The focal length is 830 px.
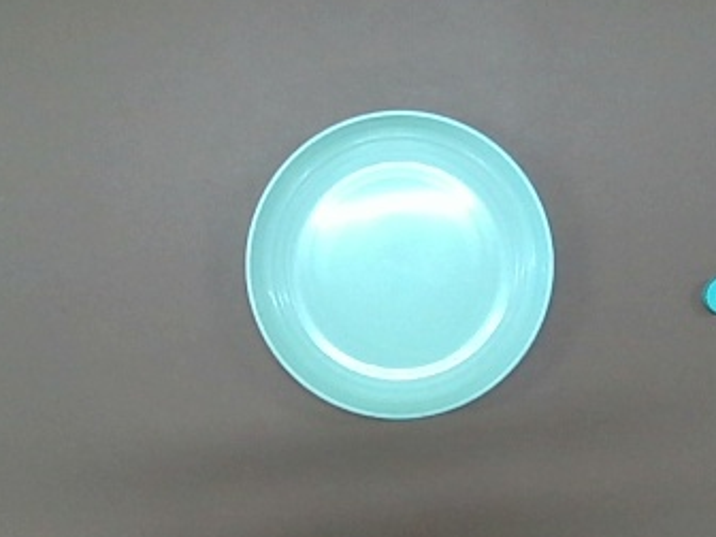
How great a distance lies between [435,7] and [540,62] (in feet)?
0.255

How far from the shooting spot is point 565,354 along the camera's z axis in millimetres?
554

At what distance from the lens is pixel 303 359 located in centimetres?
54.2

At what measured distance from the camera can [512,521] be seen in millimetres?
554

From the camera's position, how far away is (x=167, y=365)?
56.4cm

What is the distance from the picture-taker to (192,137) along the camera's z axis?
56.3 cm

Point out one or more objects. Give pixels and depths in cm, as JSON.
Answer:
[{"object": "green plate", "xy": [399, 265], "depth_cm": 55.3}]

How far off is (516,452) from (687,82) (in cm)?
27.1

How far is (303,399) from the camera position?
0.560m

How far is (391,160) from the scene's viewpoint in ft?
1.811

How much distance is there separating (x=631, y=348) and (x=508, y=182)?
0.141 metres

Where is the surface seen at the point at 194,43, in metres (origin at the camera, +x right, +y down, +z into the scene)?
(-0.108, -0.148, 0.563)

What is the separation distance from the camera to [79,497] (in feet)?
1.858

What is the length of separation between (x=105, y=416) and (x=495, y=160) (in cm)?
31.5

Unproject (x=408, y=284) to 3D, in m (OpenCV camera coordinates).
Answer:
(0.034, 0.012, 0.553)
